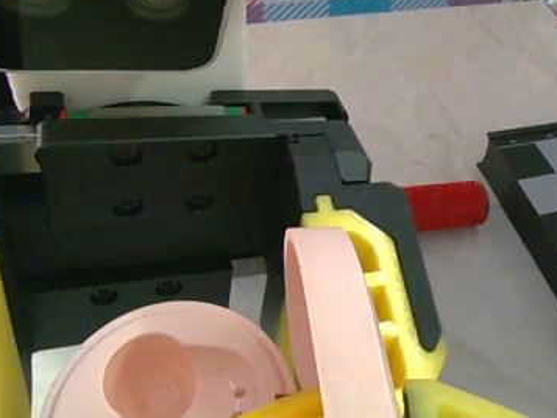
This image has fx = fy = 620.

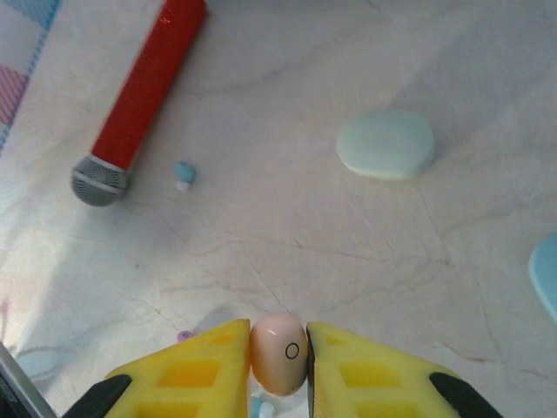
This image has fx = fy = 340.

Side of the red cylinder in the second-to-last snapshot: right.
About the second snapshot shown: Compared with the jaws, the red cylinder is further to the left in the image.
